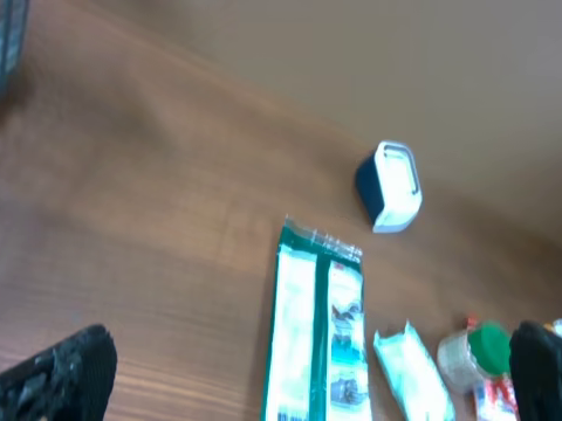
- viewer distance to point (220, 262): 44.5 centimetres.
- point (64, 257) distance from viewpoint: 37.3 centimetres.
- point-to-point distance point (64, 257)–point (153, 284): 8.3 centimetres.
